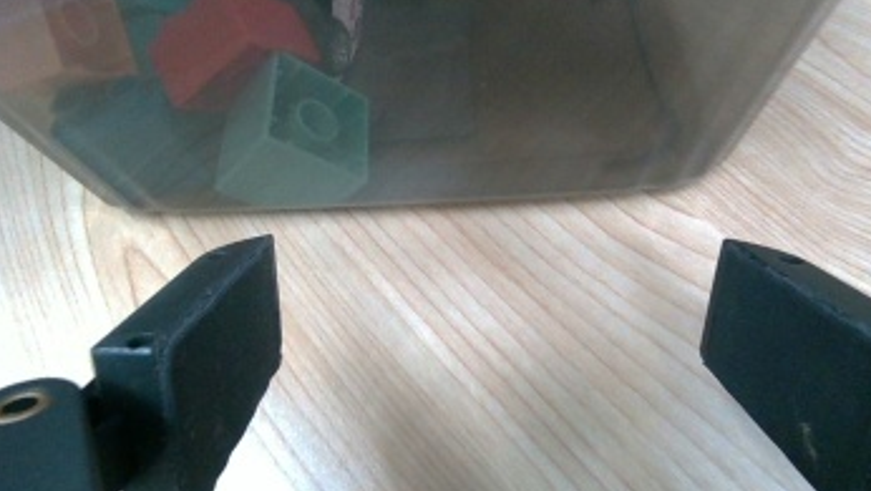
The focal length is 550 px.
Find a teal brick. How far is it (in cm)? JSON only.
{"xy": [295, 137], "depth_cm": 13.1}
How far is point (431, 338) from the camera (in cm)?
13.7
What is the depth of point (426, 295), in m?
0.14
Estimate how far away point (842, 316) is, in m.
0.07
